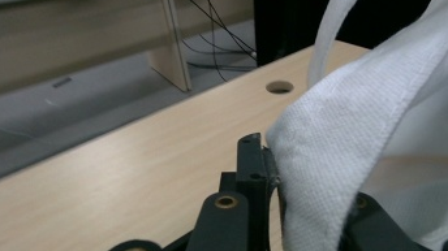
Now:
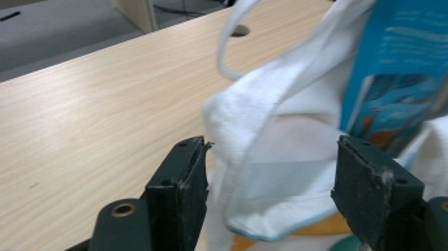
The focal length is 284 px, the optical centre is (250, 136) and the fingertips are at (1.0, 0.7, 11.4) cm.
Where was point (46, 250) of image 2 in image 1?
out of view
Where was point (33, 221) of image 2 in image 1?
out of view
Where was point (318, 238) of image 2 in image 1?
out of view
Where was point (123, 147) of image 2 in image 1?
[179, 222]
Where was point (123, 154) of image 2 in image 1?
[180, 229]
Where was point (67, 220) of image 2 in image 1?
out of view
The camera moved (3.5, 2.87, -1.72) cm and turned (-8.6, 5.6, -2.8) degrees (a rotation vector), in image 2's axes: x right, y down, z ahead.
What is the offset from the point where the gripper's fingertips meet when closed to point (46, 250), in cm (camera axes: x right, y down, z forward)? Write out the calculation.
Same point in image 1: out of view, so can't triangulate
Estimated depth ≈ 23.7 cm
Right of the camera ≈ -17.2 cm
Down from the camera ≈ 9.6 cm
Offset = (right, down, depth) − fingertips = (-17.2, 9.6, 23.7) − (1.0, 0.7, 11.4) = (-18.2, 8.9, 12.3) cm
Would the fingertips close on that exact spot? no
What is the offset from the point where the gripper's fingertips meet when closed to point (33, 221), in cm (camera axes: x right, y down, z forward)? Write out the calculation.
Same point in image 1: out of view, so can't triangulate
Estimated depth ≈ 25.4 cm
Right of the camera ≈ -19.7 cm
Down from the camera ≈ 7.7 cm
Offset = (right, down, depth) − fingertips = (-19.7, 7.7, 25.4) − (1.0, 0.7, 11.4) = (-20.7, 7.0, 14.0) cm
Would the fingertips close on that exact spot? no
